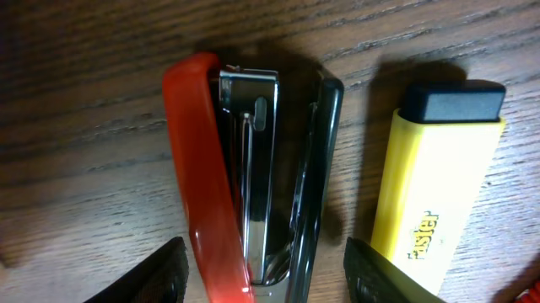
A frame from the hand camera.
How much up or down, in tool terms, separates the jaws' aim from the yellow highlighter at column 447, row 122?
up: 4.9 centimetres
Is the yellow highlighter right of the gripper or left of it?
right
